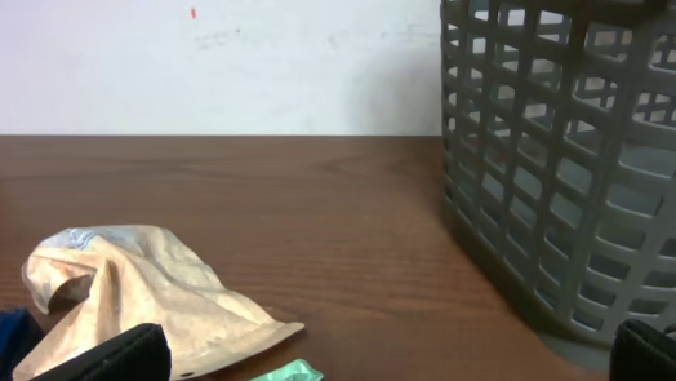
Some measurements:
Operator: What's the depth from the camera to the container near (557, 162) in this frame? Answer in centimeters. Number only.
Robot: 22.9
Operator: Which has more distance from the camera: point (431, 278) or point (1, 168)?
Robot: point (1, 168)
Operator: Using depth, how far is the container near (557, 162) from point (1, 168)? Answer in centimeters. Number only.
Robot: 63.3
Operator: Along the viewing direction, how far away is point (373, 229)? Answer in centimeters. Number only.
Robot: 42.2
